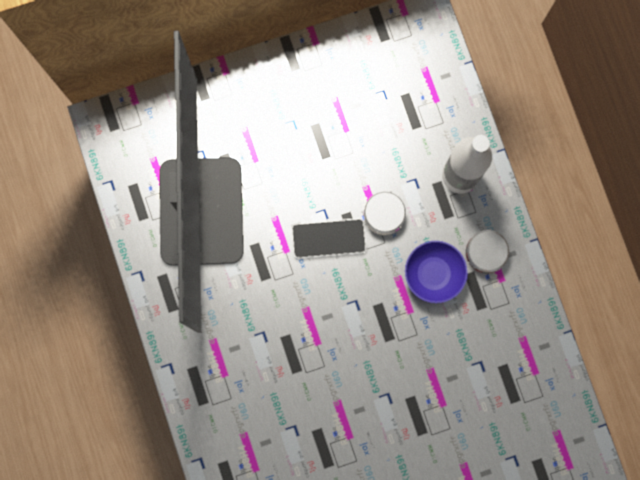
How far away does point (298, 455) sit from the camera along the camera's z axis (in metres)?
2.309

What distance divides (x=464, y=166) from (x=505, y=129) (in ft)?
3.025

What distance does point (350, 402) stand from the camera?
232.3 cm

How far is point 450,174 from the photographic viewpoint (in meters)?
2.278

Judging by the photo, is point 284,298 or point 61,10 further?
point 284,298

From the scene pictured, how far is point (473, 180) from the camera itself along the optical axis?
2244 millimetres

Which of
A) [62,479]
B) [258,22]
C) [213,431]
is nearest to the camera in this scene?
[213,431]

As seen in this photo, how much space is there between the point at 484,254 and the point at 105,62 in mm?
872

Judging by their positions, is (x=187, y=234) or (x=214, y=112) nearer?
(x=187, y=234)

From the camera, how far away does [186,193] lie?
205.2 centimetres

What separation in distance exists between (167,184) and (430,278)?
22.37 inches

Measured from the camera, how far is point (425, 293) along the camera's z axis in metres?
2.337

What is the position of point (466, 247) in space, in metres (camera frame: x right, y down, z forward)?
(0.296, 0.015, 2.351)

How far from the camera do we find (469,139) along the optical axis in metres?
2.187

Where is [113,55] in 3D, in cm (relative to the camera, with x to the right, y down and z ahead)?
(-42.2, -37.7, 237.8)

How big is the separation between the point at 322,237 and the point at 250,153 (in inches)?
9.04

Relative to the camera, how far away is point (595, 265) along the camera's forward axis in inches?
118.67

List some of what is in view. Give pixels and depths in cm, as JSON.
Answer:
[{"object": "bowl", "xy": [436, 271], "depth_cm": 235.5}]
